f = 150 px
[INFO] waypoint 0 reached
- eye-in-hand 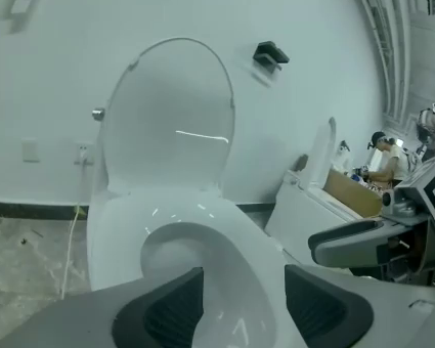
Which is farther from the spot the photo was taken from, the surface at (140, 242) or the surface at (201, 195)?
The surface at (201, 195)
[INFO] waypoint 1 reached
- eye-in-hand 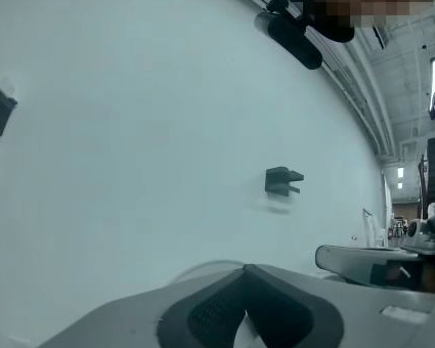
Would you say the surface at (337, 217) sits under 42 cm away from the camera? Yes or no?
No
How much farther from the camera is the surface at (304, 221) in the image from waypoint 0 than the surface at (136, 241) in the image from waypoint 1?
45.7 cm
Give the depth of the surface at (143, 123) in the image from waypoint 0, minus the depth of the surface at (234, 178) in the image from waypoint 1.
-22.3 cm
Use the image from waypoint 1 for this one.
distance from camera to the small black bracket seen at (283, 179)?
61.1 cm
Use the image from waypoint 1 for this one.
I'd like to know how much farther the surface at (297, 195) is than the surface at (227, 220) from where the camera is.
21.2 cm
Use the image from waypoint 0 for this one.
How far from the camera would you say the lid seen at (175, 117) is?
38.3 cm
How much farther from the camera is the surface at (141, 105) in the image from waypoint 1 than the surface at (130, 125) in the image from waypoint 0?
11.8 cm
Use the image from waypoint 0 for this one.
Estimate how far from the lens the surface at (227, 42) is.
60.6 cm
